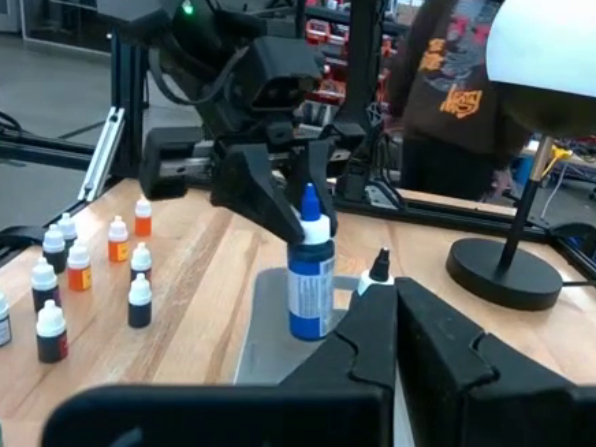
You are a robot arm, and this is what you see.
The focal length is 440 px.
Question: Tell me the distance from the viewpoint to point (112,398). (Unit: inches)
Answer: 1.5 in.

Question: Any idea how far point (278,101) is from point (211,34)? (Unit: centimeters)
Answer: 7.5 cm.

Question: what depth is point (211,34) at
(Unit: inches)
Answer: 13.4 in.

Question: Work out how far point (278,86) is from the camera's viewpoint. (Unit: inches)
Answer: 12.2 in.

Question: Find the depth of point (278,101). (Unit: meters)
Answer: 0.328 m.

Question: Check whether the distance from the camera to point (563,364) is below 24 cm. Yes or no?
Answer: No.

